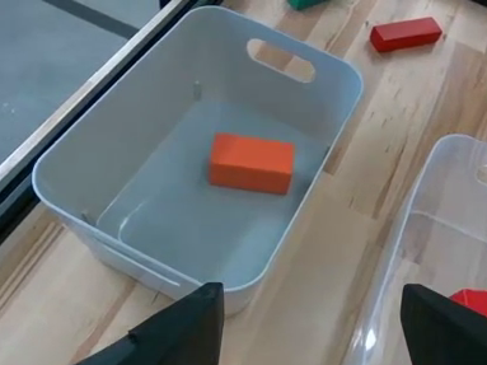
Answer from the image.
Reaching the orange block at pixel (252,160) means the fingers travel 1 inch left, 0 inches up and 8 inches forward.
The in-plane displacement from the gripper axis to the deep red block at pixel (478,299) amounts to 5 inches right and 3 inches down.
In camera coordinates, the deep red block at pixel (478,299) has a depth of 11 inches.
